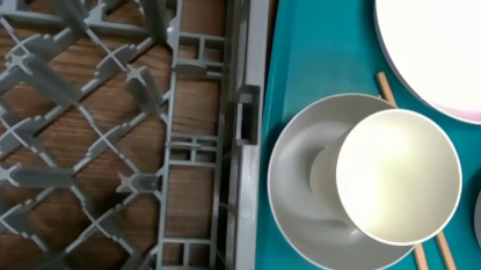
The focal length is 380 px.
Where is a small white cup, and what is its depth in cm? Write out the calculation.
Location: (386, 177)
Edges: (347, 132), (443, 228)
Size in the image = √((443 - 347)² + (228 - 132)²) = 136 px
Real size ≈ 7.9 cm
Distance = focal length × real size / size in the image = 380 × 7.9 / 136 = 22.1 cm
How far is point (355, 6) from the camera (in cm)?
30.9
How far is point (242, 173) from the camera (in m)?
0.181
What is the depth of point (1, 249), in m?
0.243
